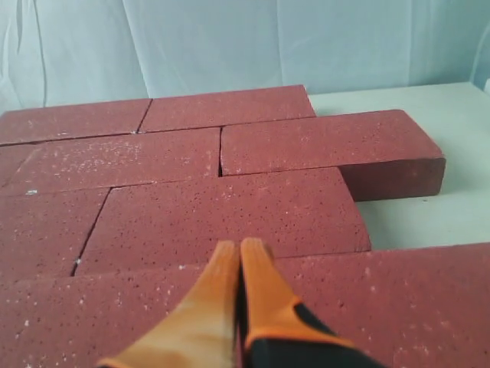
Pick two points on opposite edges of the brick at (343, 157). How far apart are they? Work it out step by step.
True span: about 22.7 cm
Endpoints: (222, 168), (439, 150)
Apparent span = sqrt((439 - 222)^2 + (168 - 150)^2) = 218 px
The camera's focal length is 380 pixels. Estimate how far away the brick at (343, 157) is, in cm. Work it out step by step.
Distance = focal length * true span / apparent span = 380 * 22.7 / 218 = 39.6 cm
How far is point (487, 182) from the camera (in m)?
0.42
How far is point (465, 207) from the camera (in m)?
0.39
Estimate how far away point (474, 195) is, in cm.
40.7
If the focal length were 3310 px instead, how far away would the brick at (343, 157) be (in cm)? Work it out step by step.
Distance = focal length * true span / apparent span = 3310 * 22.7 / 218 = 344.7 cm
